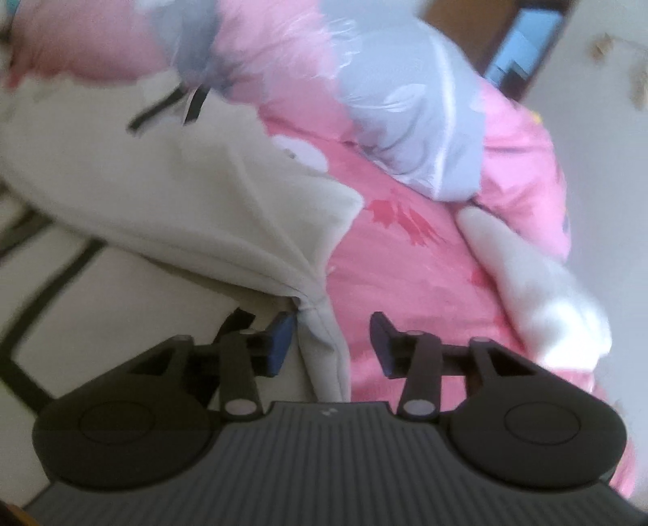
Measure how far the surface at (452,49) and the surface at (328,134) are from each other.
(1) 7.7 cm
(2) 4.5 cm
(3) 13.3 cm
(4) 23.0 cm
4
What distance separates the surface at (489,172) from the camera?
(1) 42.7 cm
(2) 27.3 cm
1
Depth reading at the surface at (444,317)?
(1) 48.7 cm
(2) 28.6 cm
2
Is the surface at (328,134) out past 90 cm from the camera?
(1) Yes
(2) No
2
Compared with the surface at (493,275), is the surface at (545,105) farther from the camera?
(1) No
(2) Yes
2
The surface at (493,275) to the surface at (545,105), how far?
(1) 61.5 cm
(2) 99.5 cm
(3) 161.0 cm
3
Is the separation between the surface at (200,38) and the camera under 56 cm?
(1) Yes
(2) No
1
